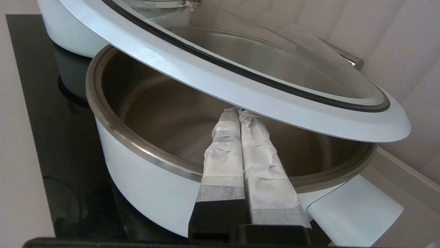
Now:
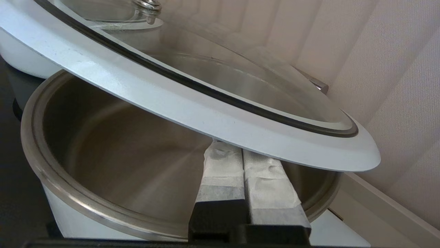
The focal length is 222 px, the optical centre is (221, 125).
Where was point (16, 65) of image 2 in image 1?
[60, 43]
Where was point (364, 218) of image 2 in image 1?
[393, 194]
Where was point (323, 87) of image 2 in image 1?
[358, 62]
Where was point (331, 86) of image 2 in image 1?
[366, 61]
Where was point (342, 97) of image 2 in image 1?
[377, 73]
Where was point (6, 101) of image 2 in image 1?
[54, 75]
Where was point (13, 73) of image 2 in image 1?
[57, 51]
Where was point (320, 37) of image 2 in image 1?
[356, 10]
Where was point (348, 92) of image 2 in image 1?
[384, 68]
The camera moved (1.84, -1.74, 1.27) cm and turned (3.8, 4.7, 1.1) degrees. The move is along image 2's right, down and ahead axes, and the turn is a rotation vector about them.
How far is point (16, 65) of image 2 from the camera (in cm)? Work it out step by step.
Match in image 1: (60, 43)
Lens distortion: small
Without the rotation = (60, 43) rotated by (-3.8, -4.7, -1.1) degrees = (33, 58)
Disparity in x = 33 - 16 = 17 px
Pixels from centre = 33 - 221 = -188 px
Depth = (focal length · move right - pixels from centre · move ahead) / disparity = (222 · 1.84 - (-188) · 1.27) / 17 = (408.48 - (-238.76)) / 17 = 647.24 / 17 = 38.1 cm
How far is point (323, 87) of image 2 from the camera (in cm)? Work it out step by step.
Match in image 1: (358, 62)
Lens distortion: small
Without the rotation = (358, 62) rotated by (-3.8, -4.7, -1.1) degrees = (331, 78)
Disparity in y = 78 - 87 = -9 px, too small to triangulate
Depth by eye ≈ 34.3 cm
